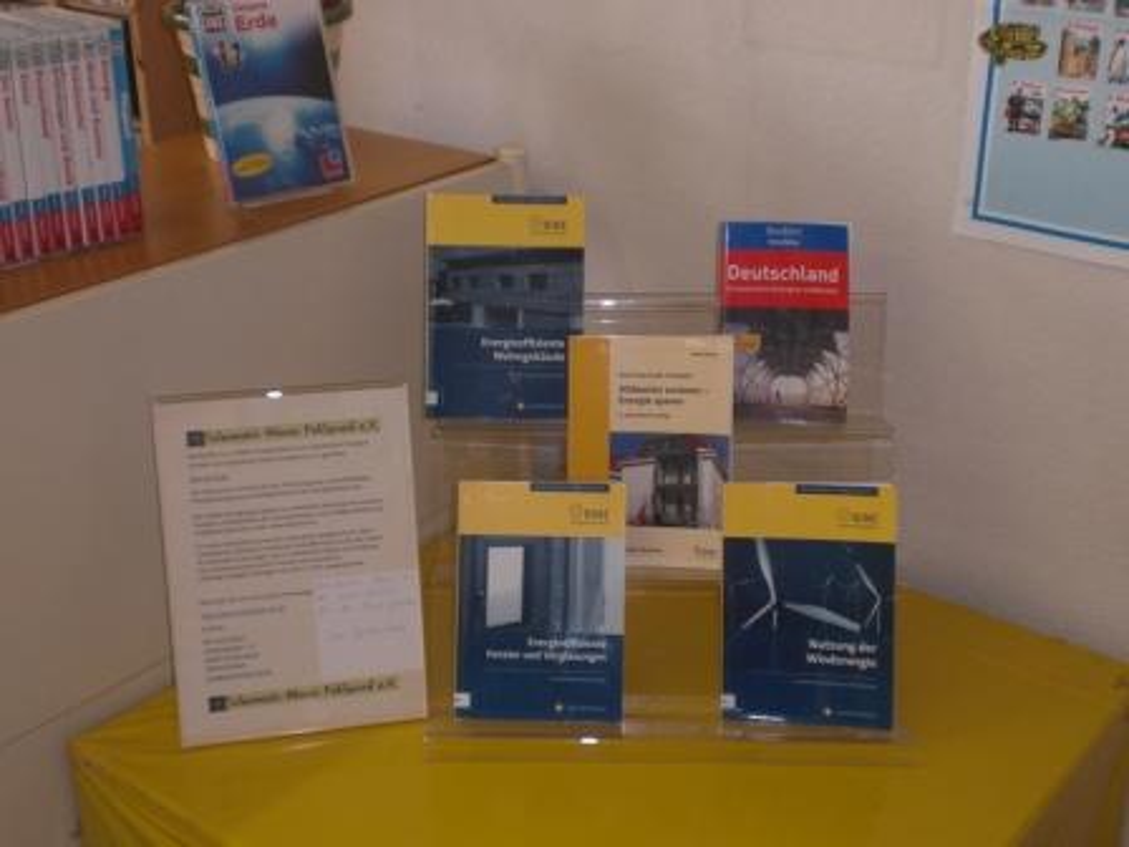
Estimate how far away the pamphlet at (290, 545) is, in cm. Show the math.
Edge pixels: (283, 389), (283, 736)
Actual span ≈ 29.5 cm
Span in pixels = 736 - 389 = 347 px
Focal length ≈ 1560 px
Distance from the camera = focal length * actual span / span in pixels = 1560 * 29.5 / 347 = 132.6 cm
